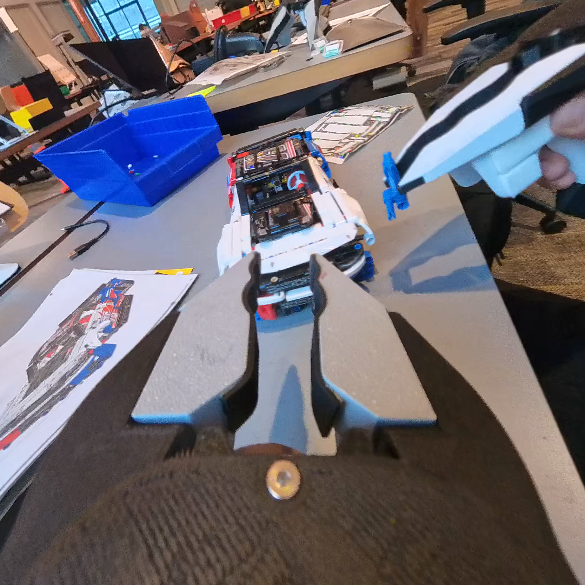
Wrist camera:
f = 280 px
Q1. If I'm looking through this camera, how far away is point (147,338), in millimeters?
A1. Somewhere near 83 mm.

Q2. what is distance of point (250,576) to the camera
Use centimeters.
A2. I'd say 4.1 cm.

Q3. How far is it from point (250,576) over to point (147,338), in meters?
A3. I'd say 0.062 m.

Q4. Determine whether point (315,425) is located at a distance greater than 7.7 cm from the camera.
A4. yes

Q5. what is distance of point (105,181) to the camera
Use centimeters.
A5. Maybe 46.1 cm.

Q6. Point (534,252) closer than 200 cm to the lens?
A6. yes

